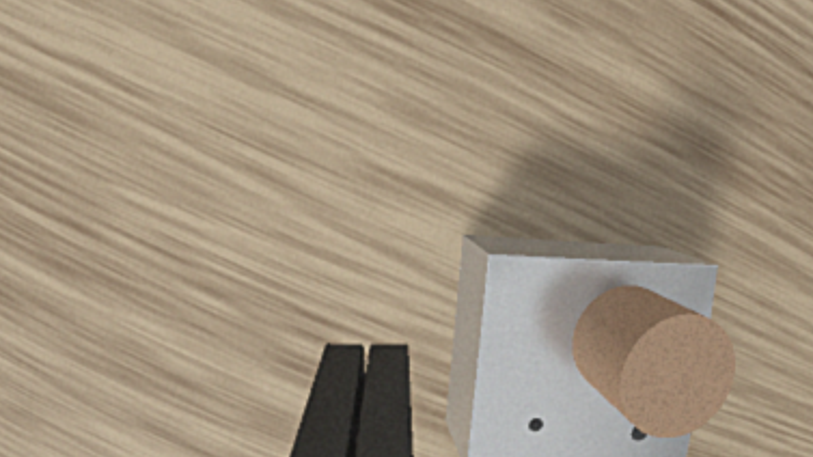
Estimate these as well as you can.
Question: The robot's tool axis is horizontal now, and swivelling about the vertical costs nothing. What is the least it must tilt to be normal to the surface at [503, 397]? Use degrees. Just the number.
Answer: 90

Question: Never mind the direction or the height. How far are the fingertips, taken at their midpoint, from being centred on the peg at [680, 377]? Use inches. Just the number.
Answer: 3.5

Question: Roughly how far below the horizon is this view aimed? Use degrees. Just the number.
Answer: 81

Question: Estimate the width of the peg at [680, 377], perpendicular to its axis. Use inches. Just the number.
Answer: 1.4

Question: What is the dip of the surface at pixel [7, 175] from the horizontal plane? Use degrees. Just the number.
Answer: 0

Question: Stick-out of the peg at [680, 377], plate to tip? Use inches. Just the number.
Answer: 1.5

